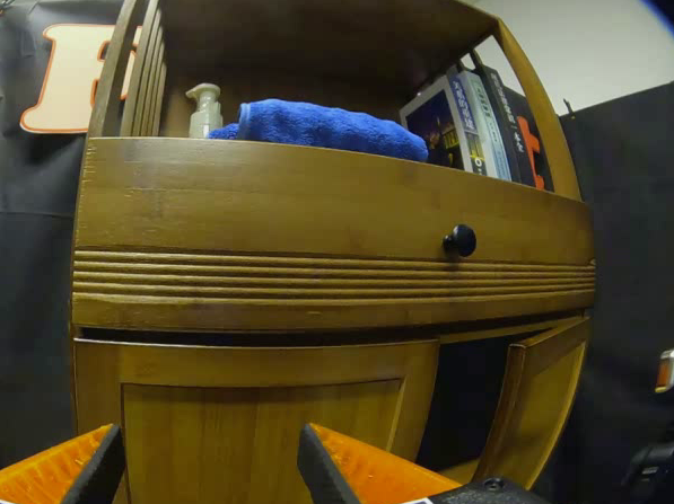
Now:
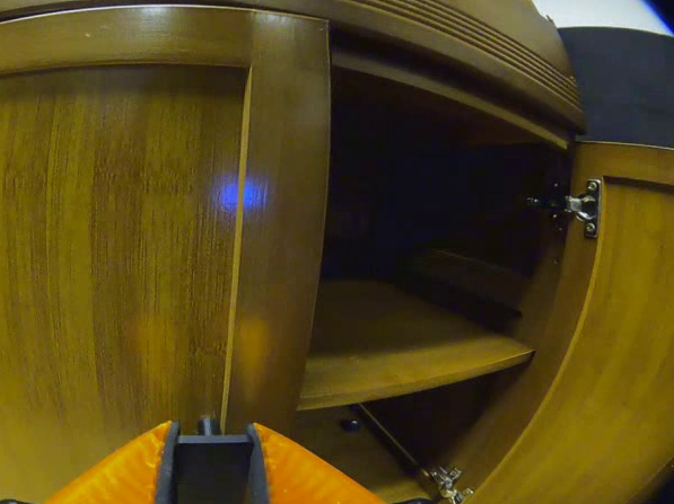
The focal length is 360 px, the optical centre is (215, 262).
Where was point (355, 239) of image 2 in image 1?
hidden
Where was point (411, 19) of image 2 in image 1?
[505, 306]
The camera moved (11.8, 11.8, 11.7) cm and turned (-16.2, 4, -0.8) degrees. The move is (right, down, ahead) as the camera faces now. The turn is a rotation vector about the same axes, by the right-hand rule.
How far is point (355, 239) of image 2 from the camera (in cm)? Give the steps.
In image 1: hidden, so can't triangulate
Estimated depth ≈ 51.1 cm
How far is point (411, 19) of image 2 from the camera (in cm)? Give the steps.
In image 1: (505, 306)
Lens distortion: too large to triangulate
Estimated depth ≈ 12.2 cm
